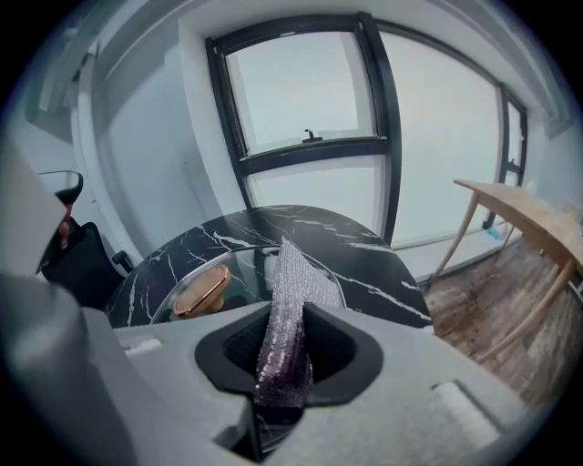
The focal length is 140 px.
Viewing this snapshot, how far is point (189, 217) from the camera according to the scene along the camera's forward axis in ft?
1.98

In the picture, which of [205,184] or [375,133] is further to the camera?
[375,133]

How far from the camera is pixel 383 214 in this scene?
83.6 centimetres

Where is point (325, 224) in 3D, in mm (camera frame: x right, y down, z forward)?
(79, -21, 325)

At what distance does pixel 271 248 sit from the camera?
284 millimetres

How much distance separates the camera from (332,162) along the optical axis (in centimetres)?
74.3

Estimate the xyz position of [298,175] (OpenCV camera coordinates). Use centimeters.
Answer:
(3.2, -35.4, 80.0)

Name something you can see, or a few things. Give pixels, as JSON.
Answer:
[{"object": "silvery mesh scrub cloth", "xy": [284, 309]}]

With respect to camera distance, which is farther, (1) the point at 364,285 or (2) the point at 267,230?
(2) the point at 267,230

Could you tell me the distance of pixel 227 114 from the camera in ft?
1.83

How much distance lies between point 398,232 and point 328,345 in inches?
47.67

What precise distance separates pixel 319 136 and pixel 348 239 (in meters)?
0.72

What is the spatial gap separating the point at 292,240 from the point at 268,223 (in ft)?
0.45

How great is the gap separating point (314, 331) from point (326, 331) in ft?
0.04

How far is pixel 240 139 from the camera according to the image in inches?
25.61

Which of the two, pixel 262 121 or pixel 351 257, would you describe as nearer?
pixel 351 257

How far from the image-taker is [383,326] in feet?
0.17

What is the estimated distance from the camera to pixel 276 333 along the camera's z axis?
0.248 ft
